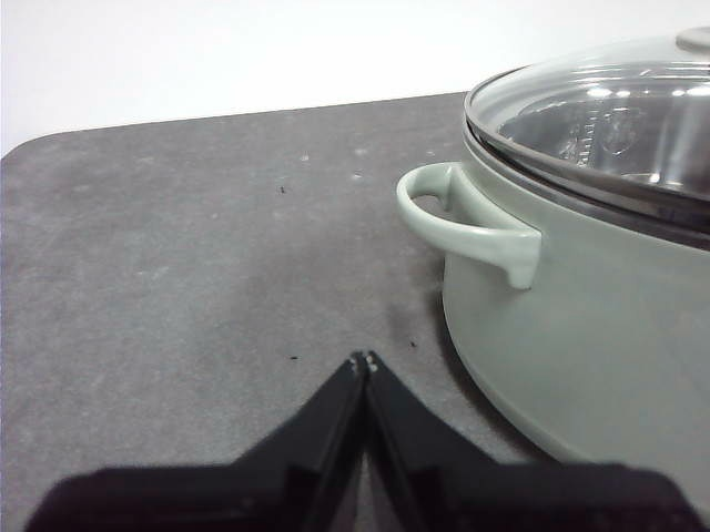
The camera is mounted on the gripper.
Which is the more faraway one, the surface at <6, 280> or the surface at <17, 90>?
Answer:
the surface at <17, 90>
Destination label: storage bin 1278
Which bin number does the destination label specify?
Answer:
Bin 1278
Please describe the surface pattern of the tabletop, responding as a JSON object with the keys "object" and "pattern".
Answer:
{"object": "tabletop", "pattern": "mottled"}
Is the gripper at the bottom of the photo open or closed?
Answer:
Closed
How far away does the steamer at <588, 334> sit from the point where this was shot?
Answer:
18.2 cm
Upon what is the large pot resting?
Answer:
On the grey tabletop
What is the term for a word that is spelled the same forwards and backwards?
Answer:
Such a word is called a palindrome.
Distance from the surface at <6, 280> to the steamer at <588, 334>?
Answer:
42.1 cm
